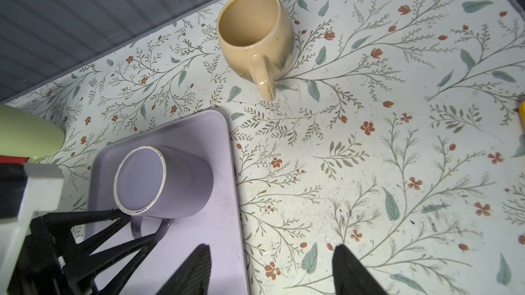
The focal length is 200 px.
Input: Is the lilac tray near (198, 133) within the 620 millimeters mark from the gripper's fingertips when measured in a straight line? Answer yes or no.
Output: Yes
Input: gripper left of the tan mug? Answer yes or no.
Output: No
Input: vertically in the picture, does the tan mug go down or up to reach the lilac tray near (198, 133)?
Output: down
